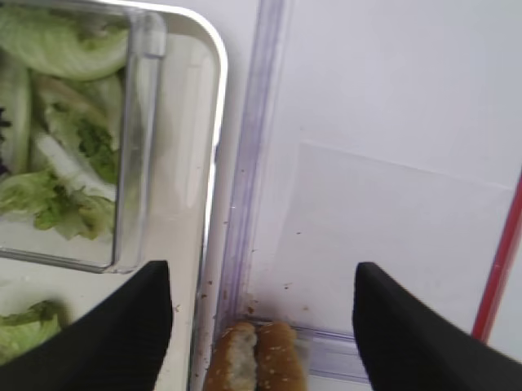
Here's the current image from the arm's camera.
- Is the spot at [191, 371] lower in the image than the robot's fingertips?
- yes
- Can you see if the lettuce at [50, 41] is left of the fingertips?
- yes
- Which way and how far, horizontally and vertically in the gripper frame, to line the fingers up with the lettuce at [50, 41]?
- 4.4 inches left and 2.6 inches up
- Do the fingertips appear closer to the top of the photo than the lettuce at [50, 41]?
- no
